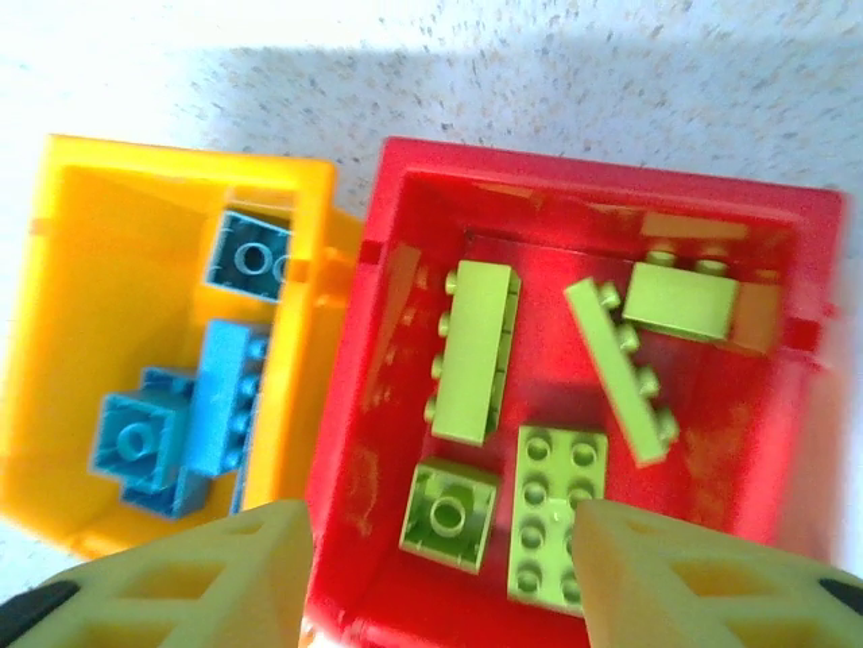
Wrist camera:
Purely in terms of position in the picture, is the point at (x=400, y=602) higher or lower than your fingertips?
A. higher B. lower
B
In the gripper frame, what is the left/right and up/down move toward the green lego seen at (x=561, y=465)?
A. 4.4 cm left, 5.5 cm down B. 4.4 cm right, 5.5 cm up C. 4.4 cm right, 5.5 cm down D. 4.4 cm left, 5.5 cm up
C
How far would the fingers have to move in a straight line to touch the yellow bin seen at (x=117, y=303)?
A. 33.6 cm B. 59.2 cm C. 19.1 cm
C
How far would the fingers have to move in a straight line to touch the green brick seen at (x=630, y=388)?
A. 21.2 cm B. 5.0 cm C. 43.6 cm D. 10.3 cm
D
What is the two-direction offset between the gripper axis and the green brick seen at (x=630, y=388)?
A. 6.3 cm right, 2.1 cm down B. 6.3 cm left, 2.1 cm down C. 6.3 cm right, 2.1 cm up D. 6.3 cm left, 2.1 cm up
A
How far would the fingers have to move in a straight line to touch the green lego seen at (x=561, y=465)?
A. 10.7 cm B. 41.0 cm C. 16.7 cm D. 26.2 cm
A
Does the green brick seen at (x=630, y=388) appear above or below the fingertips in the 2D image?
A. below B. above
B
